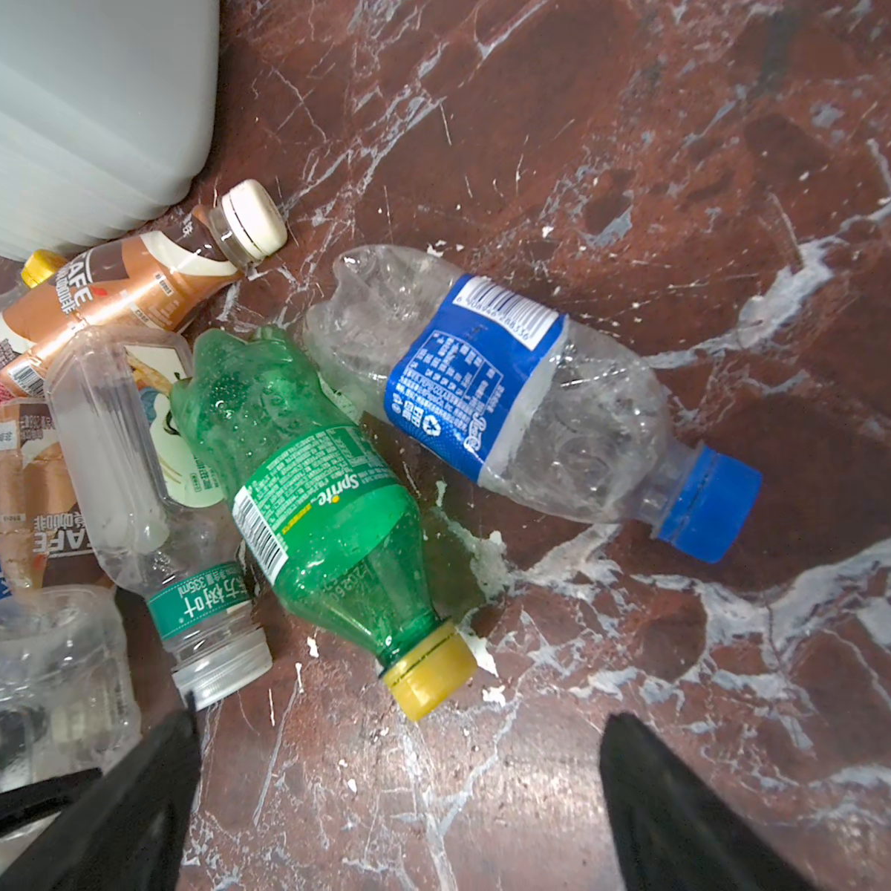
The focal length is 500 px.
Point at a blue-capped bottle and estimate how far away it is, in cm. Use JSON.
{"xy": [523, 394], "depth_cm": 17.0}
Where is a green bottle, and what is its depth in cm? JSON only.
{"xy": [324, 511], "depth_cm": 16.8}
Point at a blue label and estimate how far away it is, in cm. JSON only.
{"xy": [463, 373], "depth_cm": 16.5}
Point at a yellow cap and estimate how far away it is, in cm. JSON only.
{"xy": [433, 670], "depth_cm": 16.1}
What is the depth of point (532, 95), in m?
0.215
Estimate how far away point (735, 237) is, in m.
0.176
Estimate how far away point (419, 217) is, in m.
0.233
